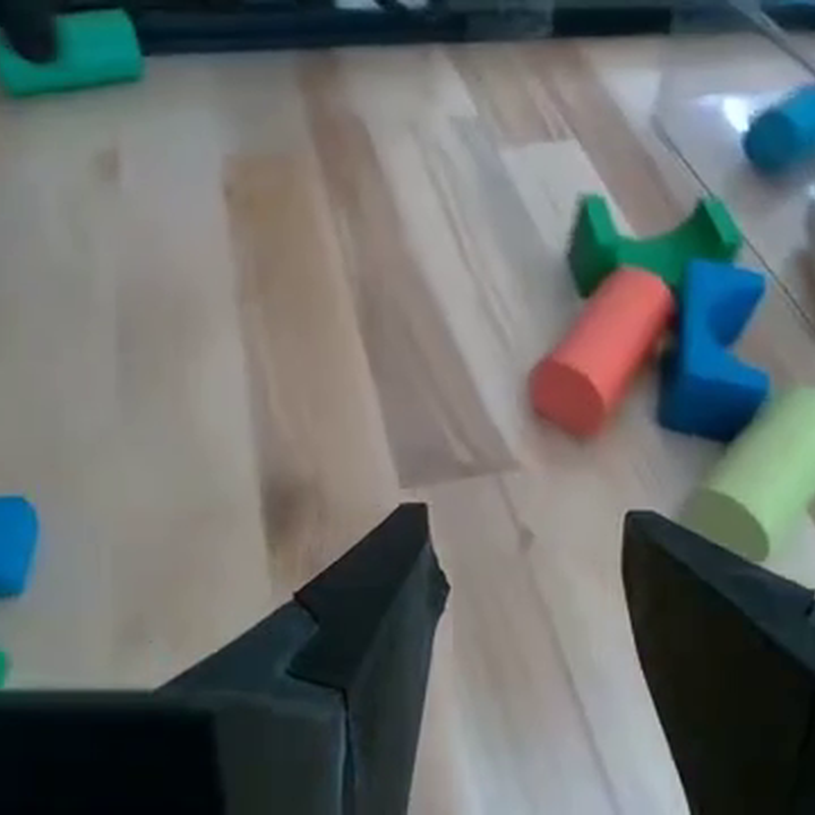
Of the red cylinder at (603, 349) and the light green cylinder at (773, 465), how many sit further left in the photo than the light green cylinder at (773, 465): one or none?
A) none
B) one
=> B
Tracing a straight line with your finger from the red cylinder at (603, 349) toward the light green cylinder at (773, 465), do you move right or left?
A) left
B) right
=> B
